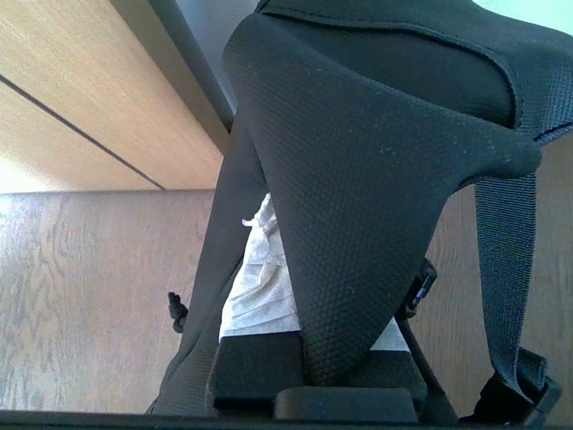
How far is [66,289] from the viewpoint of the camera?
683mm

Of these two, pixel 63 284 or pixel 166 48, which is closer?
pixel 166 48

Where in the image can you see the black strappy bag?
[373,179]

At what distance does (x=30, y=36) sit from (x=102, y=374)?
1.843 ft

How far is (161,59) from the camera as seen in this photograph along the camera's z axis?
33.3 centimetres

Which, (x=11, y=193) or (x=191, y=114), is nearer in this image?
(x=191, y=114)

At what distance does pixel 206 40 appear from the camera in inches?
18.01

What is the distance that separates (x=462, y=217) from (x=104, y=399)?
2.214 feet

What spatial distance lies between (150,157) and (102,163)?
3.41 inches

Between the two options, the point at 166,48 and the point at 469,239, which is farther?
the point at 469,239

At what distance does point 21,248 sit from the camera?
0.71 m

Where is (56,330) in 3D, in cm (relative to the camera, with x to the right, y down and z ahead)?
(-41.6, 20.9, 67.1)

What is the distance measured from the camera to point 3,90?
0.36 metres

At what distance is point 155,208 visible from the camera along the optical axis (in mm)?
695

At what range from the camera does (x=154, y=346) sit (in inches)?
25.43

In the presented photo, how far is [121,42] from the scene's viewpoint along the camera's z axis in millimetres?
295

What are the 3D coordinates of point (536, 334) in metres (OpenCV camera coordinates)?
(0.377, 0.181, 0.606)

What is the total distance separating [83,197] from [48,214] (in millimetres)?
79
